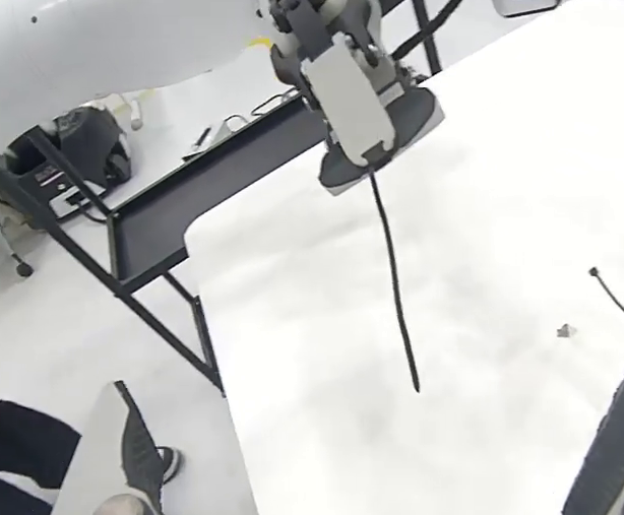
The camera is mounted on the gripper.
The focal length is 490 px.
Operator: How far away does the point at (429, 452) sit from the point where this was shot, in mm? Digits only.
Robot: 287
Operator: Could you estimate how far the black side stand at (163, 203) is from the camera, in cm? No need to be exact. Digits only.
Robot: 108
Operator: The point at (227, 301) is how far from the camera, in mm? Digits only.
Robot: 488
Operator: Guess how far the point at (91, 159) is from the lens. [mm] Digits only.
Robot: 1975
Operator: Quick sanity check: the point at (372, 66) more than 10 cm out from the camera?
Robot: yes
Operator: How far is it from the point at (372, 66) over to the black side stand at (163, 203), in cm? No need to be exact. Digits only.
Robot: 91
